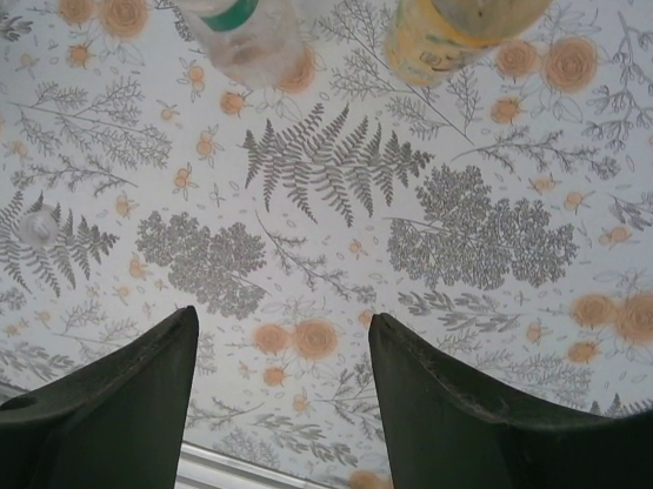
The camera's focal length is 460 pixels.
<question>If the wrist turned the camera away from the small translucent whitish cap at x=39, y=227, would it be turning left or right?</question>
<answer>right</answer>
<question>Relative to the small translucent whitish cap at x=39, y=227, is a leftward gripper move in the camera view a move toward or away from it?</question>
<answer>toward</answer>
